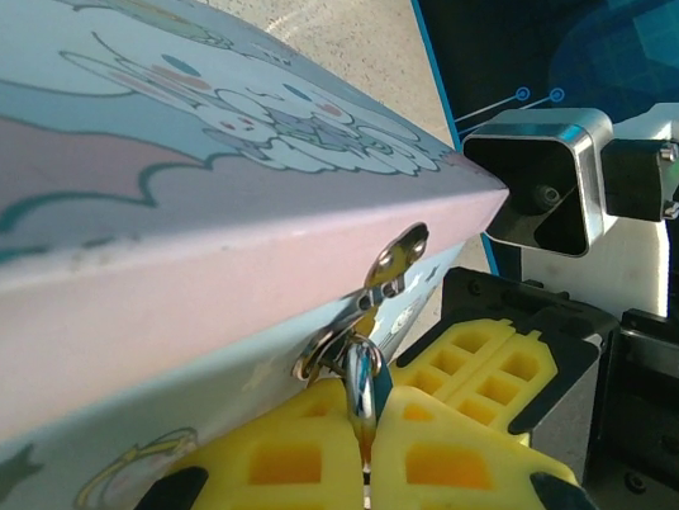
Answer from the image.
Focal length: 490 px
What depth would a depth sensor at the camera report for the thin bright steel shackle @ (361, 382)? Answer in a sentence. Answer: Relative to the camera, the thin bright steel shackle @ (361, 382) sits at a depth of 3.2 inches.
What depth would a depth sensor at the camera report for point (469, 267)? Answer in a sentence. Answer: Relative to the camera, point (469, 267) sits at a depth of 21.2 inches.
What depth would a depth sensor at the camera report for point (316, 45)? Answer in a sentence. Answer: Relative to the camera, point (316, 45) sits at a depth of 14.6 inches.
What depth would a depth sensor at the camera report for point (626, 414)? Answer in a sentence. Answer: Relative to the camera, point (626, 414) sits at a depth of 6.1 inches.
